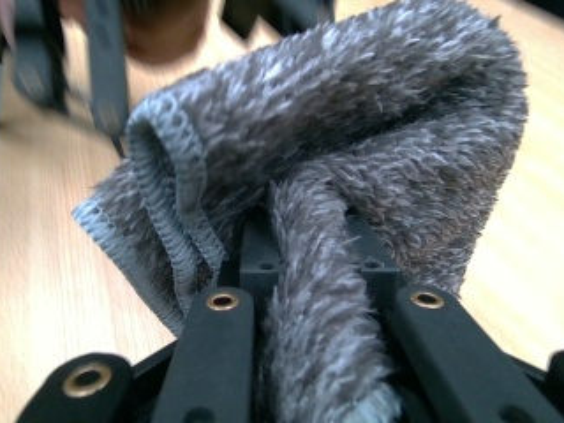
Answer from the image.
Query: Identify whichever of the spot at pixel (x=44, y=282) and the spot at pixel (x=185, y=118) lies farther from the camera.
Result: the spot at pixel (x=44, y=282)
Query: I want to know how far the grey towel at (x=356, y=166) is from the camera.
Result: about 91 mm
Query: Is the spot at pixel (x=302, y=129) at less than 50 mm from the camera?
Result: no
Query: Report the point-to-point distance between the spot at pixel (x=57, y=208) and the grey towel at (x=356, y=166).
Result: about 194 mm
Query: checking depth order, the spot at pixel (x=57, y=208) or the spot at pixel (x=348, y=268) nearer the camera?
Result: the spot at pixel (x=348, y=268)
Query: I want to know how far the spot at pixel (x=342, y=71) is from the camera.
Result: about 79 mm
